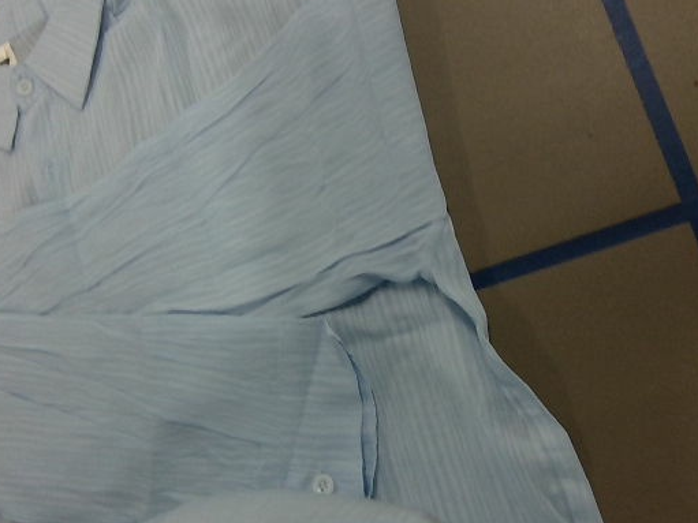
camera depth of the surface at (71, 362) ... 422 mm
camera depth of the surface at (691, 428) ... 290 mm
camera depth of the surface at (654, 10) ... 308 mm
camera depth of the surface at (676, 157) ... 300 mm
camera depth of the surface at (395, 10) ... 347 mm
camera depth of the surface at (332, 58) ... 370 mm
